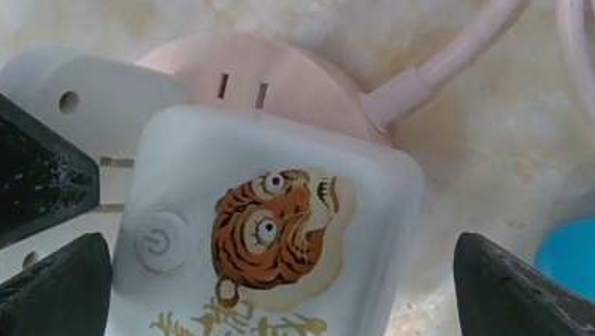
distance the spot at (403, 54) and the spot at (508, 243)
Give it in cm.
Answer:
7 cm
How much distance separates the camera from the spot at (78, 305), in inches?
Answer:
5 in
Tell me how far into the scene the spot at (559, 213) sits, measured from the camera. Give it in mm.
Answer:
199 mm
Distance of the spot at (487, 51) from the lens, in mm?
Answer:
205 mm
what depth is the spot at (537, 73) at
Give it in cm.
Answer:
20 cm
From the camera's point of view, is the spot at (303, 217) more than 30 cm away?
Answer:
No
